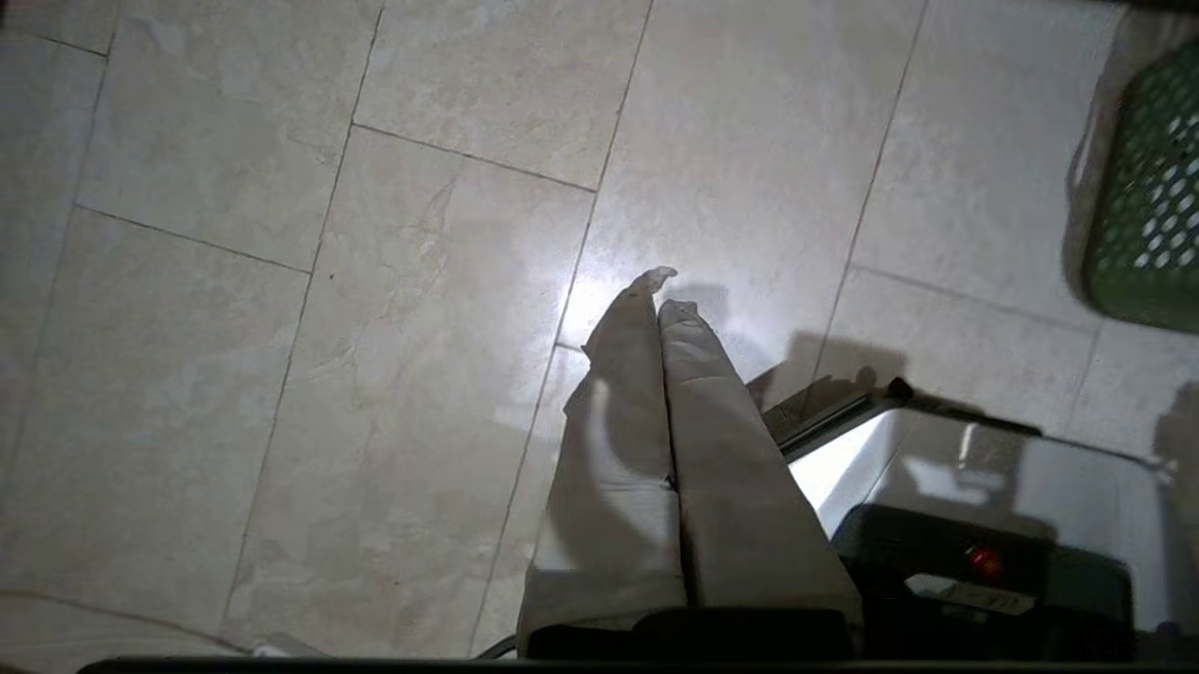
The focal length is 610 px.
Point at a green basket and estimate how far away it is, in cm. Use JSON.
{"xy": [1143, 246], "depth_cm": 67.8}
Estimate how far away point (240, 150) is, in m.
0.83
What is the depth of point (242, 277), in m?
0.84
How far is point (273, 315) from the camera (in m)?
0.84
